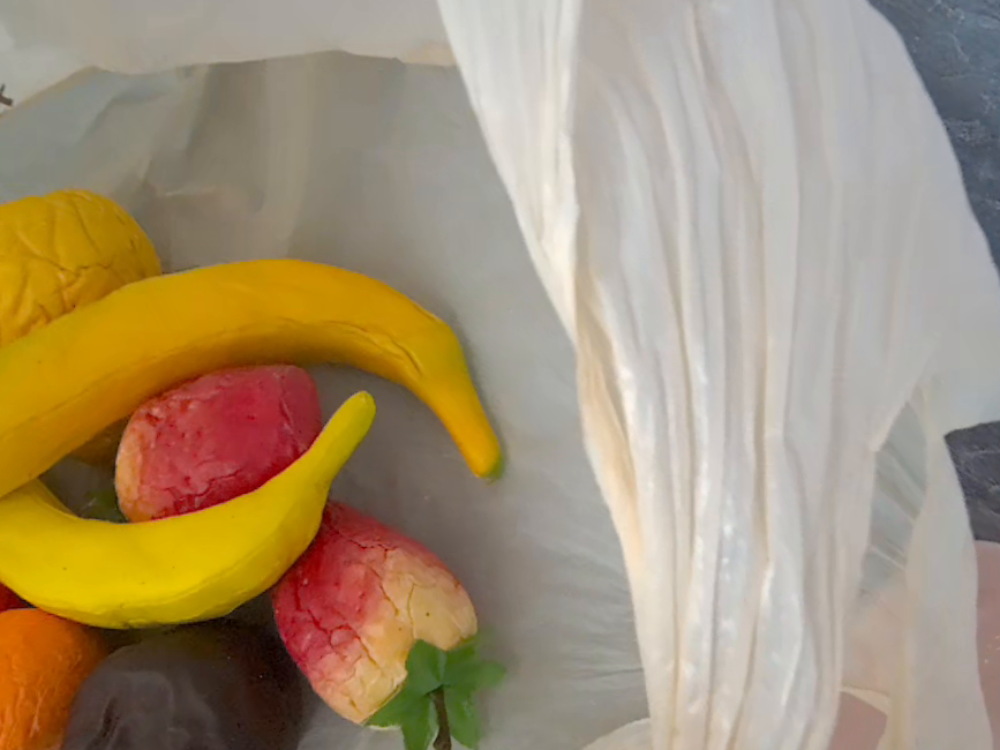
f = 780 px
To slide the large banana seen at x=9, y=417 away from the centre of the photo, which side of it should I push, left or right?
Answer: right
If the large banana seen at x=9, y=417 were nudged slightly to the left in the image, would the gap between it and the strawberry seen at x=371, y=605 in the photo shrink?
Answer: no
